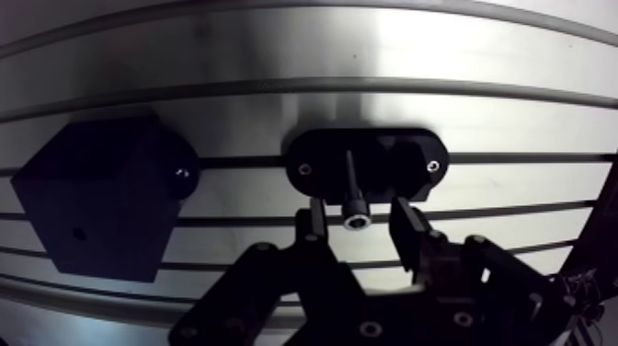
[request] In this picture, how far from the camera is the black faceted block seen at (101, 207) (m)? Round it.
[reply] about 0.16 metres
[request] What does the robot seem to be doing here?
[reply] Picking up or inserting a bolt
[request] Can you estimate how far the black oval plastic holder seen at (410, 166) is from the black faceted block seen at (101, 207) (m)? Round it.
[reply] about 0.17 metres
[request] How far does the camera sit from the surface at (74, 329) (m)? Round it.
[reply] about 0.34 metres
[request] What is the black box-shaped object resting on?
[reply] It is resting on a silver surface with long slots.
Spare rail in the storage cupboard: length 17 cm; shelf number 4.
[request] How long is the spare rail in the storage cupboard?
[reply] 17 cm
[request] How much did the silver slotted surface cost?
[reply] The photo doesn't show its price, so I can't tell.
